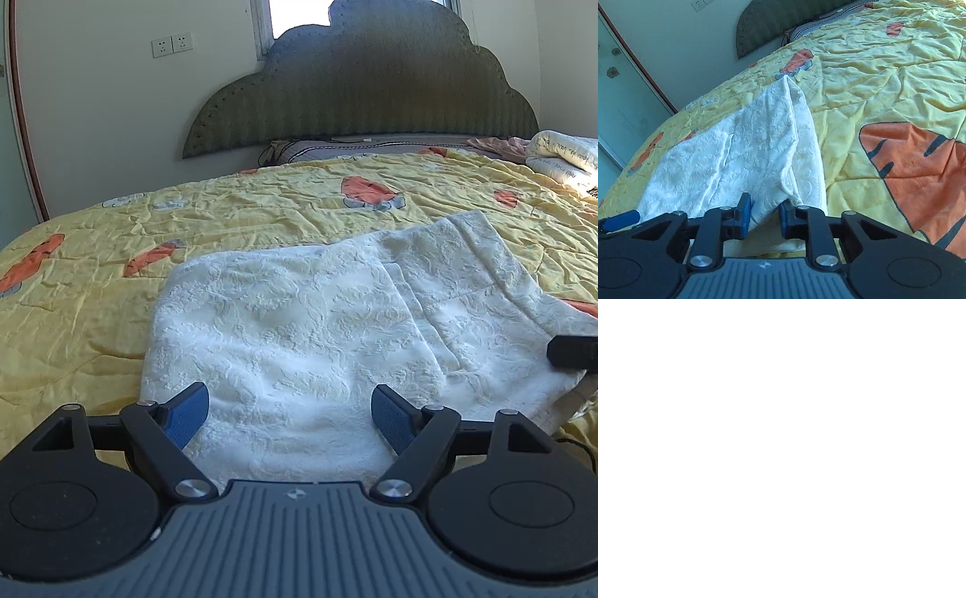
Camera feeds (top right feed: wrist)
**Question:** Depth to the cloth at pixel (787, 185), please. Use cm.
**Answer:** 12.3

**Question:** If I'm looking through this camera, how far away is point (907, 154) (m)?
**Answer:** 0.162

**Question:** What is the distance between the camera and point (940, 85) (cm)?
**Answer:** 19.1

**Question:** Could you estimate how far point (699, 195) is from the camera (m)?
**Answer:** 0.216

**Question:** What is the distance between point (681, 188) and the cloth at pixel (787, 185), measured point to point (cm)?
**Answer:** 20.0

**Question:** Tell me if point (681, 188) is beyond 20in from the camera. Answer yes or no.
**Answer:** no

